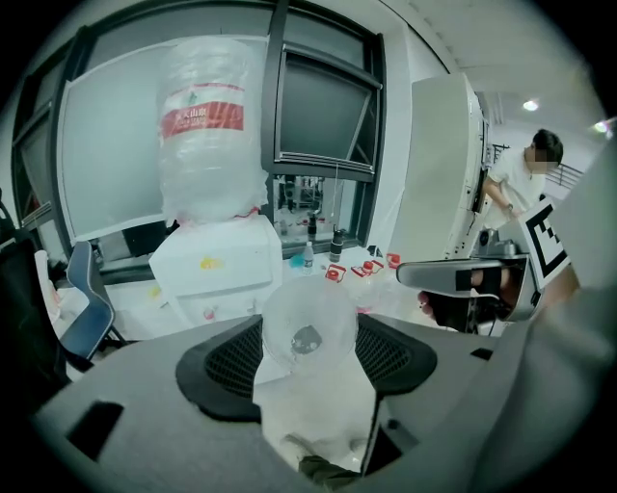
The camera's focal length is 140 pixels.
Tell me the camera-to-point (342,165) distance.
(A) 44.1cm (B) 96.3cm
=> B
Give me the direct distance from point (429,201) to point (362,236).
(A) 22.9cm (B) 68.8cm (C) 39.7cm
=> B
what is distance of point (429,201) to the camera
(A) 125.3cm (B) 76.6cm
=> B
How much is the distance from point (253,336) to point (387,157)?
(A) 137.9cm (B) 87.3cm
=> A
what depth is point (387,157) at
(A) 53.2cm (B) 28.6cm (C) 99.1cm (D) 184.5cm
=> C
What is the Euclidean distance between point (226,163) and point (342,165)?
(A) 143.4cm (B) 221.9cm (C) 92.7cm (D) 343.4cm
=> C
